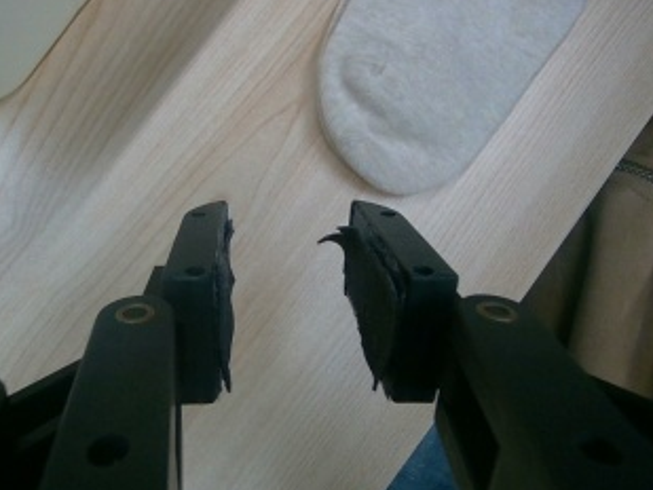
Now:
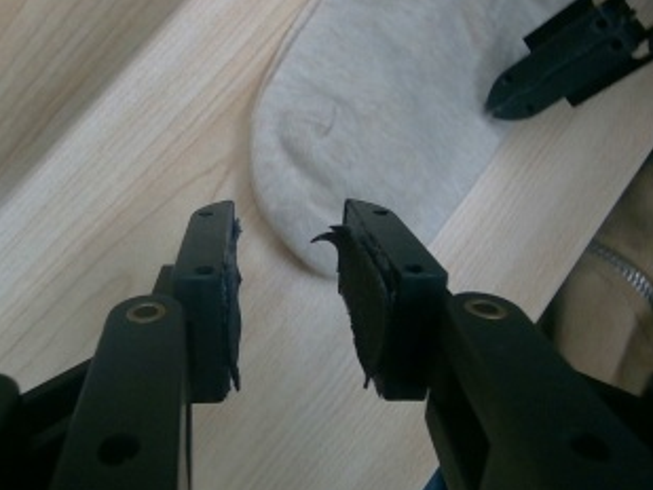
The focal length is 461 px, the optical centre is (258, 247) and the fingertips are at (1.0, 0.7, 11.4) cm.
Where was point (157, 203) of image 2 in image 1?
[244, 138]
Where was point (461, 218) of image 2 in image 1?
[501, 138]
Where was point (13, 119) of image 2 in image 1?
[131, 77]
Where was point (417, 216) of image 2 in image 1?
[460, 138]
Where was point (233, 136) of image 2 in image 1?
[302, 80]
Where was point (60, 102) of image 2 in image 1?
[165, 61]
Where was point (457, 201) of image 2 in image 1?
[496, 124]
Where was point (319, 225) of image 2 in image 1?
[377, 150]
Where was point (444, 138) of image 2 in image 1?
[482, 70]
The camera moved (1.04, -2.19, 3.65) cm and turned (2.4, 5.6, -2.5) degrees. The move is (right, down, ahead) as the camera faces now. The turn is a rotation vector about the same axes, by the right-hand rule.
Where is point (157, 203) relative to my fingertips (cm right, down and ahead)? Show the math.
Match in image 1: (244, 138)
Lens distortion: small
With the camera's turn undone = (244, 138) rotated by (-2.4, -5.6, 2.5) degrees = (203, 156)
Shift in y = 156 - 203 = -47 px
Pixels from centre = 156 - 247 = -91 px
Depth = (focal length · move down - pixels from centre · move ahead) / shift = (461 · (-2.19) - (-91) · 3.65) / (-47) = (-1009.59 - (-332.15)) / (-47) = -677.44 / (-47) = 14.4 cm
Right of the camera = (x - centre x) · depth / focal length = (157 - 258) · 14.4 / 461 = -3.2 cm
Down from the camera = (y - centre y) · depth / focal length = (203 - 247) · 14.4 / 461 = -1.4 cm
Offset = (right, down, depth) - fingertips = (-3.2, -1.4, 14.4) - (1.0, 0.7, 11.4) = (-4.2, -2.1, 3.0) cm
Between the fingers? no
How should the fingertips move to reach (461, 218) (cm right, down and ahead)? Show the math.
Match in image 1: (501, 138)
Lens distortion: small
With the camera's turn undone = (501, 138) rotated by (-2.4, -5.6, 2.5) degrees = (448, 172)
Shift in y = 172 - 218 = -46 px
Pixels from centre = 172 - 247 = -75 px
Depth = (focal length · move down - pixels from centre · move ahead) / shift = (461 · (-2.19) - (-75) · 3.65) / (-46) = (-1009.59 - (-273.75)) / (-46) = -735.84 / (-46) = 16.0 cm
Right of the camera = (x - centre x) · depth / focal length = (461 - 258) · 16.0 / 461 = 7.0 cm
Down from the camera = (y - centre y) · depth / focal length = (218 - 247) · 16.0 / 461 = -1.0 cm
Offset = (right, down, depth) - fingertips = (7.0, -1.0, 16.0) - (1.0, 0.7, 11.4) = (6.0, -1.7, 4.6) cm
Between the fingers? no
